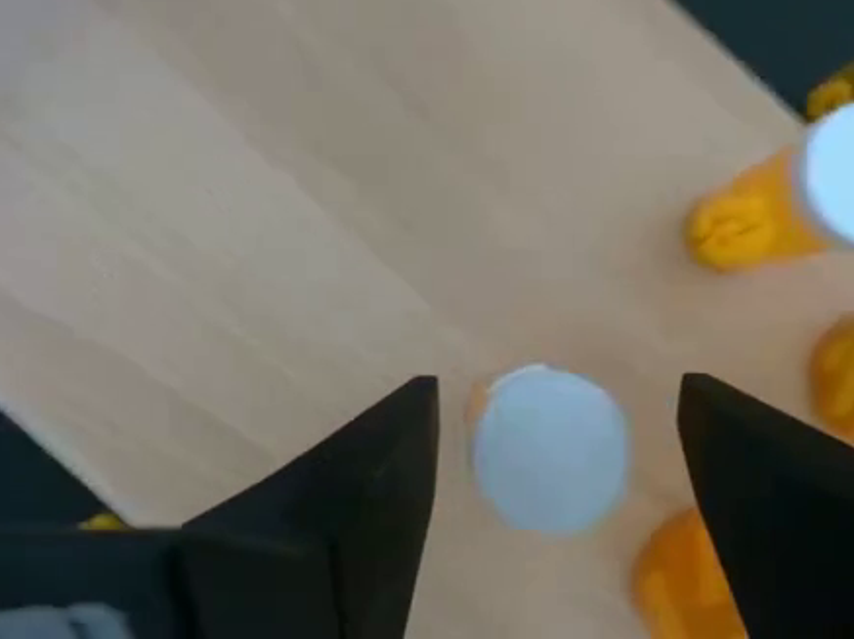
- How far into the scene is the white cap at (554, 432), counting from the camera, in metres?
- About 0.10 m from the camera.
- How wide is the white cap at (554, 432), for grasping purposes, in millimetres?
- My estimate is 25 mm.
